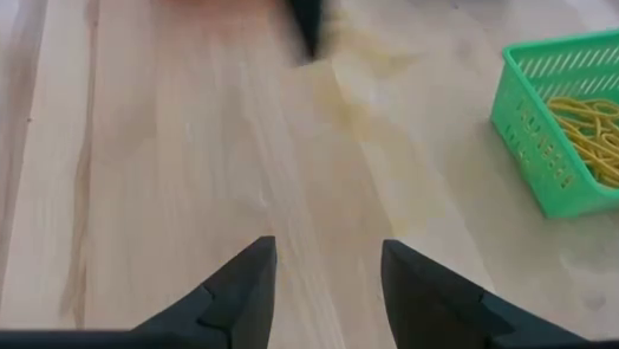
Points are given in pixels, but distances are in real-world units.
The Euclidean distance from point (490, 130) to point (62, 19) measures thirty-seven centimetres.
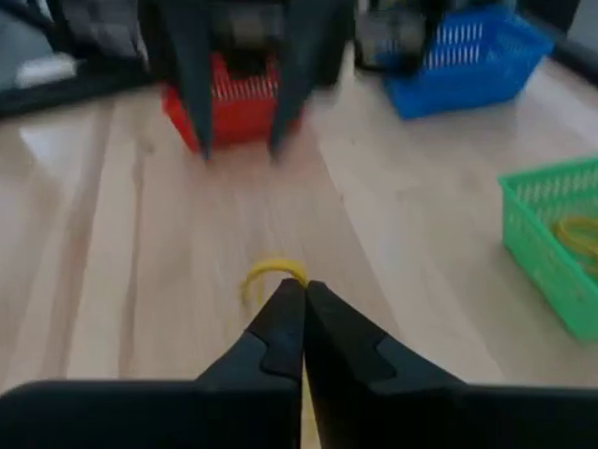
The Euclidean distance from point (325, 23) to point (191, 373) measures twenty-three centimetres.
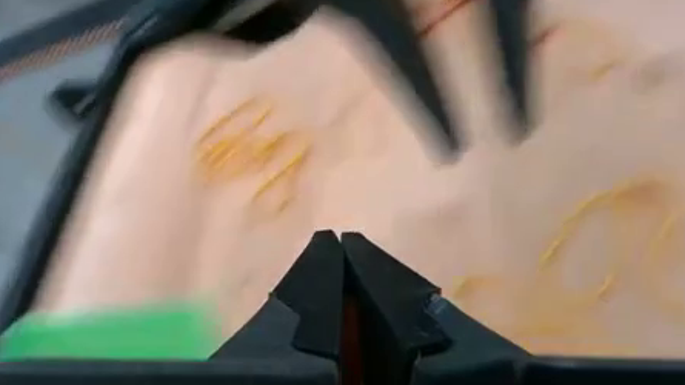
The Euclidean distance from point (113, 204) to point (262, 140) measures fifteen centimetres.
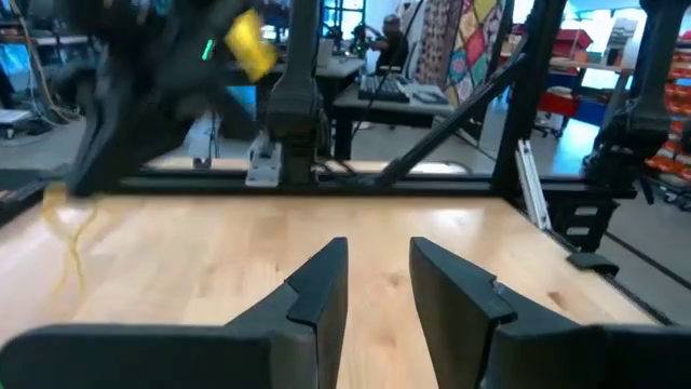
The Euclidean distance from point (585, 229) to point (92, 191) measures seventy-six centimetres.
